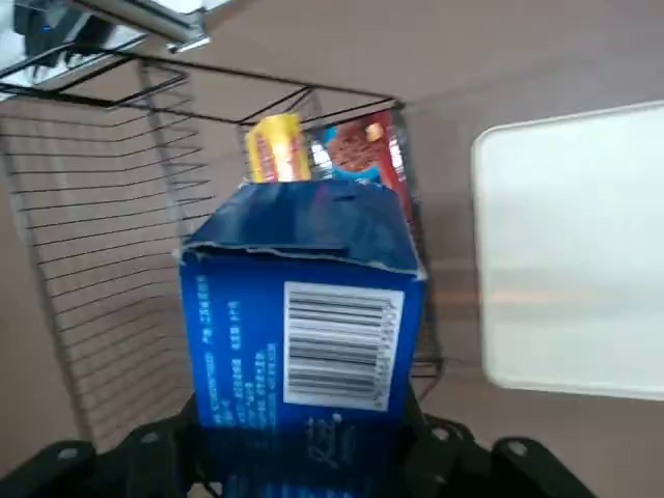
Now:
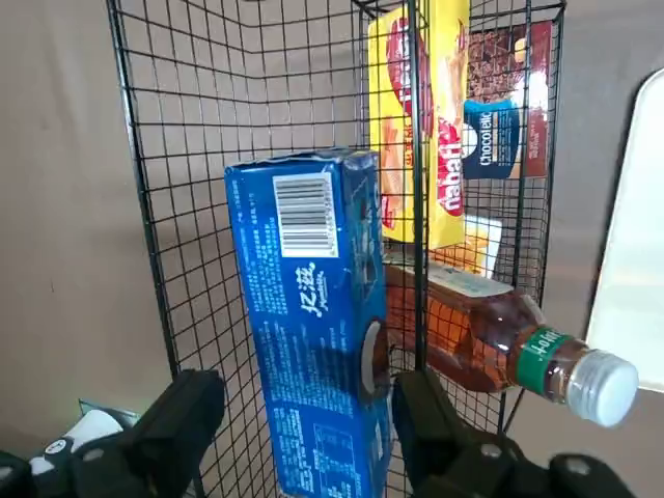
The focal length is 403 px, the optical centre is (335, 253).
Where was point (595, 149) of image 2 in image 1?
[453, 196]
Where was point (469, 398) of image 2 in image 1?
hidden
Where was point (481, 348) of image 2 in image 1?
hidden
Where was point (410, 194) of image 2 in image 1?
hidden
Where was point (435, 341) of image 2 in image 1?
hidden
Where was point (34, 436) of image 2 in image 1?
out of view
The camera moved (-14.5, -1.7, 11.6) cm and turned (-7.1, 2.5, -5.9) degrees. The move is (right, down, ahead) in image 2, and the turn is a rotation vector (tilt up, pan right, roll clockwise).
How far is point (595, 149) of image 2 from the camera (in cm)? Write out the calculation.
Same point in image 1: (453, 196)
Lens distortion: small
Without the rotation = (453, 196) rotated by (7.1, -2.5, 5.9) degrees = (445, 157)
Shift in x = 445 - 595 = -150 px
Pixels from centre = 445 - 335 = 110 px
Depth = (focal length · move right - pixels from centre · move ahead) / shift = (403 · (-14.5) - 110 · 11.6) / (-150) = (-5843.5 - 1276) / (-150) = -7119.5 / (-150) = 47.5 cm
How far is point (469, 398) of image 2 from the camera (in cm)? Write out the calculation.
Same point in image 1: hidden, so can't triangulate
Depth ≈ 60.1 cm
